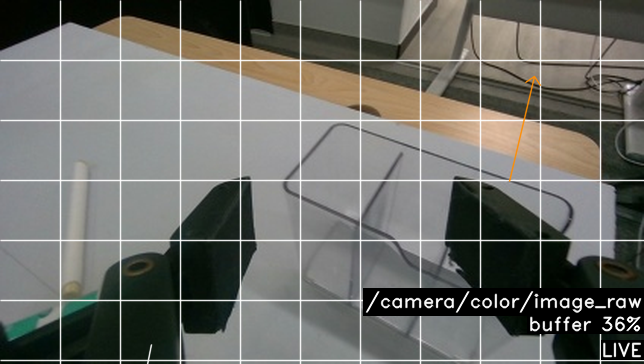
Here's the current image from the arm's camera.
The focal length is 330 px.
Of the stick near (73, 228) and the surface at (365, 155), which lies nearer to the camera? the surface at (365, 155)
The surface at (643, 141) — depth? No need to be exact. 116 centimetres
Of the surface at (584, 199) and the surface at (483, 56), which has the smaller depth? the surface at (584, 199)
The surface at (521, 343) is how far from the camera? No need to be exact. 20 centimetres
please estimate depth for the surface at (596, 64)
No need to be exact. 154 centimetres
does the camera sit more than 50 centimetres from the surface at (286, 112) no
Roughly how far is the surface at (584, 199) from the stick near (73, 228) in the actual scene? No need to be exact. 43 centimetres
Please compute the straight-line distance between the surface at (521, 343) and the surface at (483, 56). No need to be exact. 174 centimetres
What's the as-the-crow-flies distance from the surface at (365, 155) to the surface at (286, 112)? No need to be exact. 19 centimetres
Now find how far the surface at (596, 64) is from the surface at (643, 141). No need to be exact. 58 centimetres
